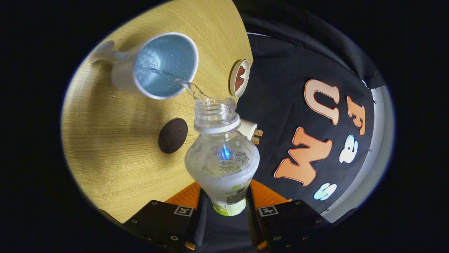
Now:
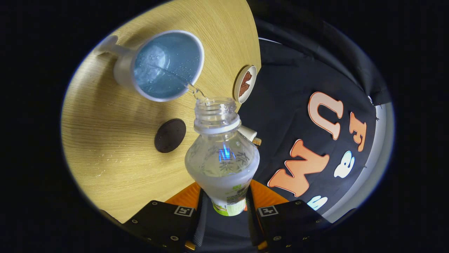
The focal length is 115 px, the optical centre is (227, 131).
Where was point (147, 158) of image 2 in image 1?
[153, 160]
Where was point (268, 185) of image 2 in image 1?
[275, 176]
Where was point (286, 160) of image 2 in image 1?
[289, 148]
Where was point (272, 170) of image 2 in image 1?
[277, 161]
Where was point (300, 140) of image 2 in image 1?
[301, 128]
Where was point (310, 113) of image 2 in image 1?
[307, 100]
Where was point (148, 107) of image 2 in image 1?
[149, 109]
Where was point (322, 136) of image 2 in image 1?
[322, 122]
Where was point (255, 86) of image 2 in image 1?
[249, 79]
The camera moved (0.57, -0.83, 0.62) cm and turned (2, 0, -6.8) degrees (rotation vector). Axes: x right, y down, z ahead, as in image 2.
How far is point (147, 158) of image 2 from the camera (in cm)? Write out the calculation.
Same point in image 1: (153, 160)
Lens distortion: too large to triangulate
Depth by eye ≈ 25.6 cm
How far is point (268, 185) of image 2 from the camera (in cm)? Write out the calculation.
Same point in image 1: (275, 176)
Lens distortion: too large to triangulate
Depth by eye ≈ 59.8 cm
